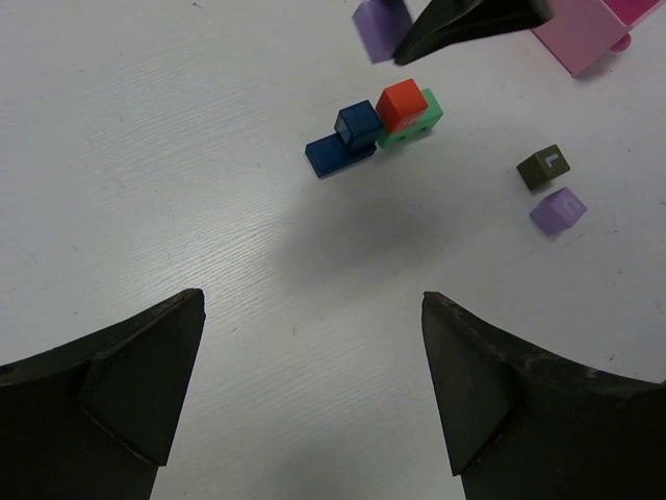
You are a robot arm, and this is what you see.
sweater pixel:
sweater not found
pixel of the red block:
402,105
